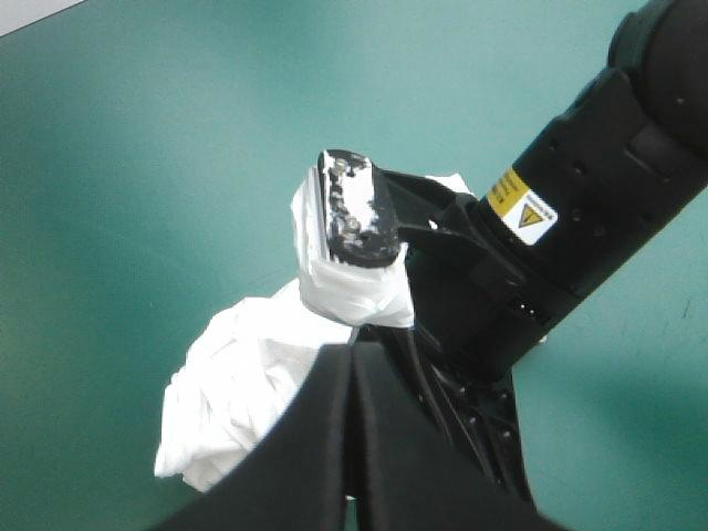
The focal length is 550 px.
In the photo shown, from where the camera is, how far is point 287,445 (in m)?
0.077

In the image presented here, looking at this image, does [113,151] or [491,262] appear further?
[113,151]

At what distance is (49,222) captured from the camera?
0.450 meters

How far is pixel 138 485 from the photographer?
1.246 feet

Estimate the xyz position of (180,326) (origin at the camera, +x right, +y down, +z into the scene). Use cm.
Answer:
(-12.9, 6.8, 42.0)

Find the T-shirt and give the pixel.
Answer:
(227, 387)

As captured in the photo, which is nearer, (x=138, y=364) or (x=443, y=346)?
(x=443, y=346)

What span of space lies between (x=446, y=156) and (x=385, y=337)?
28.5 centimetres

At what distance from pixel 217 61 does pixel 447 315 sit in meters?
0.374

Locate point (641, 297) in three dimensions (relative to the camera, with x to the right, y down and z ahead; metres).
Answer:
(0.227, 0.046, 0.431)

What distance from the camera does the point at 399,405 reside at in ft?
0.292

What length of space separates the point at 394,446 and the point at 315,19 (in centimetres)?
51.0

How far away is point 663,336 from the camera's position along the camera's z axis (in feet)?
1.378

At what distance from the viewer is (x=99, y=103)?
0.490 meters

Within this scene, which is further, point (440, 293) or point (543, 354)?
point (543, 354)

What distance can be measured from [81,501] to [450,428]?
11.48 inches

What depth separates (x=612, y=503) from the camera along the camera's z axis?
378 millimetres

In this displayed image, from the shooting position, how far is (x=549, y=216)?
0.694 feet
